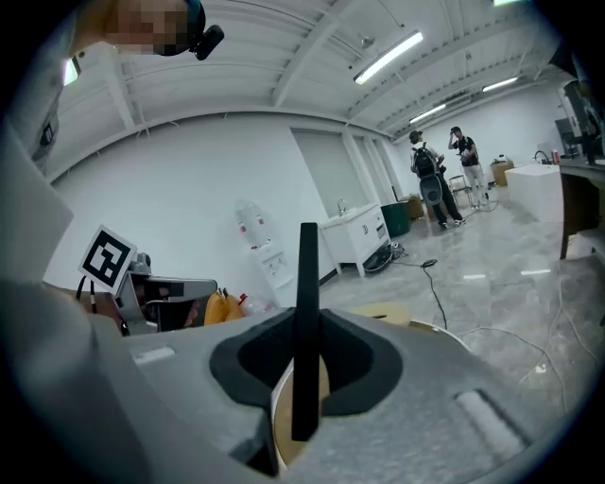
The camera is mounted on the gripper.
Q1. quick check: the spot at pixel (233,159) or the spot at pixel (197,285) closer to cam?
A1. The spot at pixel (197,285).

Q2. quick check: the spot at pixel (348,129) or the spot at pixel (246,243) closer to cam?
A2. The spot at pixel (246,243).

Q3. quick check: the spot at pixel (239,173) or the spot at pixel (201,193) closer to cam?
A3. The spot at pixel (201,193).

